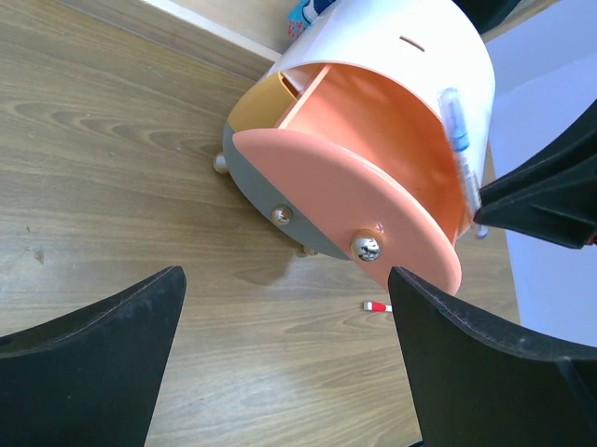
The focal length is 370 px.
Measured at the fingertips, my distance to the yellow drawer seen at 256,102 is twenty centimetres.
